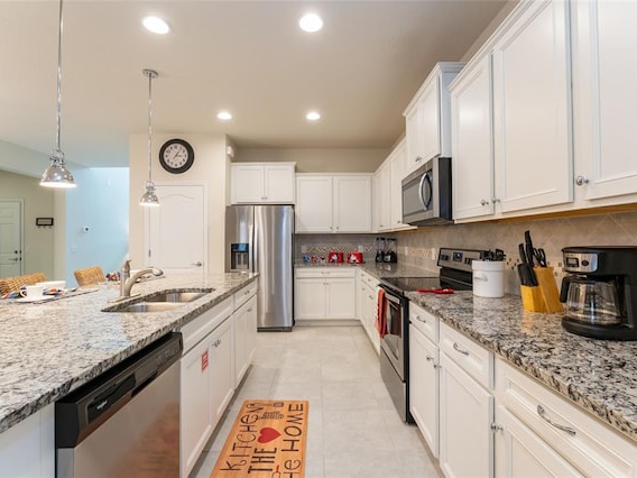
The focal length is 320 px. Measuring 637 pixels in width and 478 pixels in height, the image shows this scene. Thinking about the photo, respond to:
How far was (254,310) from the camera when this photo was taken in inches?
119

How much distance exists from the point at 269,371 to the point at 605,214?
2.72 meters

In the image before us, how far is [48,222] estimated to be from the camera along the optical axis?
6104mm

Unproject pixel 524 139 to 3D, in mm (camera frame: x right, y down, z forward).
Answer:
(891, -429, 1367)

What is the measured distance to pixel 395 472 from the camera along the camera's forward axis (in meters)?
1.70

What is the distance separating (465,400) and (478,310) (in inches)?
16.0

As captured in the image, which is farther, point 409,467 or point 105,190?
point 105,190

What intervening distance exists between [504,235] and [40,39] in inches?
139

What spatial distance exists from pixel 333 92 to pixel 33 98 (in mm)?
3101

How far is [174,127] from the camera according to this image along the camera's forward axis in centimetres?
408

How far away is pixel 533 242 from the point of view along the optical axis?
177cm

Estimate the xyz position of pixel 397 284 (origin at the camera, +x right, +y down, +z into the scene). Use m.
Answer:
(0.61, 0.35, 2.43)

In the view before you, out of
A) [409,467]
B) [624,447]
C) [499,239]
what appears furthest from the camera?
[499,239]

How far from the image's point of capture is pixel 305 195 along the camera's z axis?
4.72 meters

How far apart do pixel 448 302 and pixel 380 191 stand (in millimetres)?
2791

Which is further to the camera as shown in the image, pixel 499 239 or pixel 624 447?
pixel 499 239

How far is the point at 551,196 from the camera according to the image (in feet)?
3.97

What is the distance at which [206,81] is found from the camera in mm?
2915

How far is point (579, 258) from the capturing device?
1044mm

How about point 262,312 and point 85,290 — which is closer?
point 85,290

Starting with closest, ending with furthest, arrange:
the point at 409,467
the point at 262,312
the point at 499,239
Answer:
the point at 409,467 < the point at 499,239 < the point at 262,312

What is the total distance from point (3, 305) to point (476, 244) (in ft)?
9.71

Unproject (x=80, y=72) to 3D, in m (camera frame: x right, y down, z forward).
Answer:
(-2.07, -1.45, 2.75)
